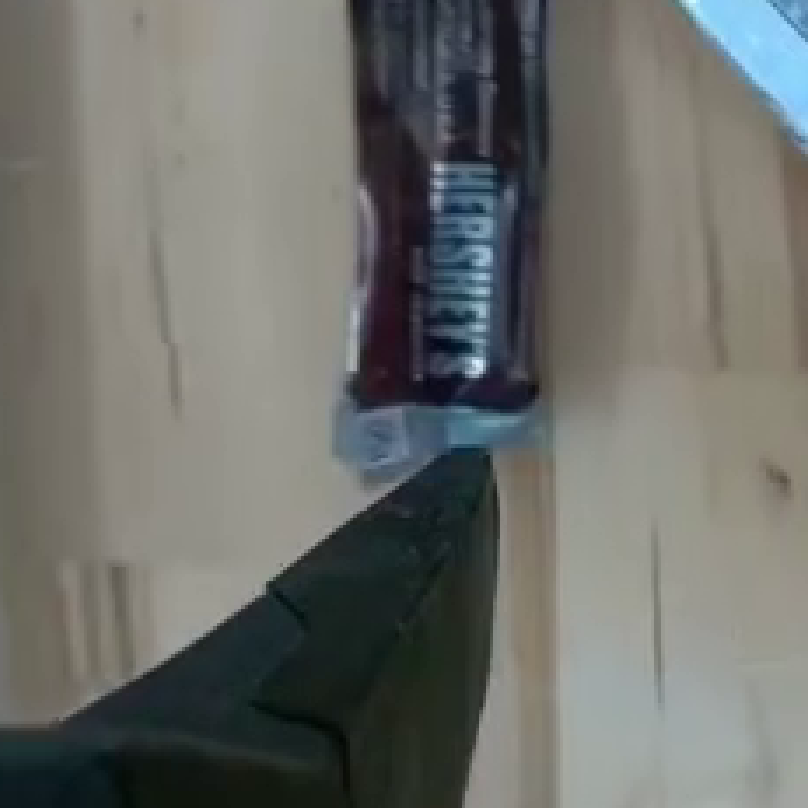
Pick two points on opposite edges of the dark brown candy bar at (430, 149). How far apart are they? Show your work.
Physical span ≈ 2.6 cm
Endpoints: (360, 150), (545, 149)
Span in the image = √((545 − 360)² + (150 − 149)²) = 185 px
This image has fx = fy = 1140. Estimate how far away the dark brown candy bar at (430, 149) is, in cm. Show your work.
Depth = focal length × physical span / span in the image = 1140 × 2.6 / 185 = 16.0 cm
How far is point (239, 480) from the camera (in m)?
0.17
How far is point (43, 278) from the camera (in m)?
0.17
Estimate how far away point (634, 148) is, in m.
0.17
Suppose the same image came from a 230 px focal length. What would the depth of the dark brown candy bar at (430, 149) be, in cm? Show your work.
Depth = focal length × physical span / span in the image = 230 × 2.6 / 185 = 3.2 cm
